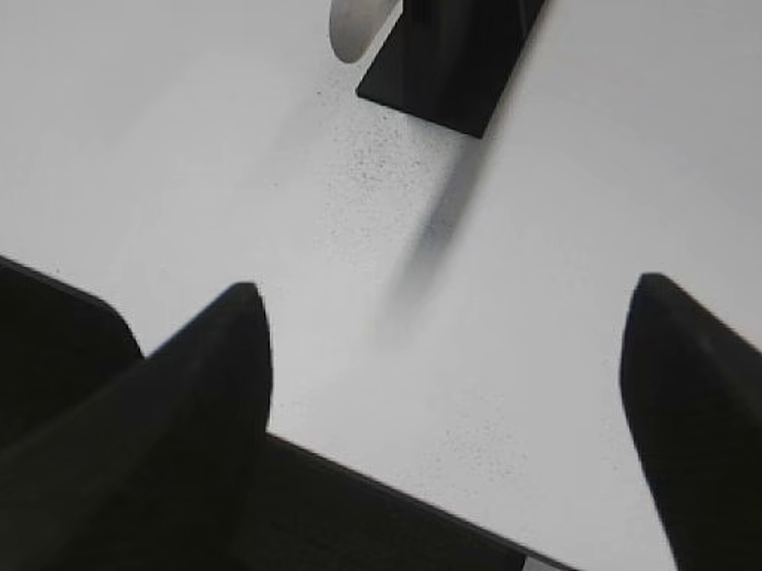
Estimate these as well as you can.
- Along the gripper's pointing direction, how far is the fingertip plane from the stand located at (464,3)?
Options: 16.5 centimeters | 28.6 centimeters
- 28.6 centimeters
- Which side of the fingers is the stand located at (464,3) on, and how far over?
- Right: 1.2 centimeters
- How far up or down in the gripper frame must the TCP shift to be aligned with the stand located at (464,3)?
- Up: 0.2 centimeters
